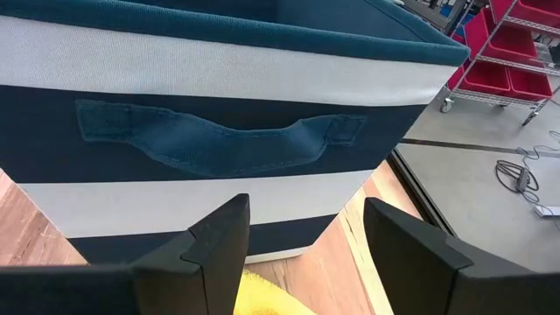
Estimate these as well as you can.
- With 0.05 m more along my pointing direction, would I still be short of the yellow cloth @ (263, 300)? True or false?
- true
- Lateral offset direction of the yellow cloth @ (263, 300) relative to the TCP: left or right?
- left
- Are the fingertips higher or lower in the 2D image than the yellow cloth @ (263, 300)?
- higher
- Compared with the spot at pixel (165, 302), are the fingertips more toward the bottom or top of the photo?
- top
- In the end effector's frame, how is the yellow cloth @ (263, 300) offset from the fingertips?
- 0.026 m to the left, then 0.166 m down, then 0.109 m forward
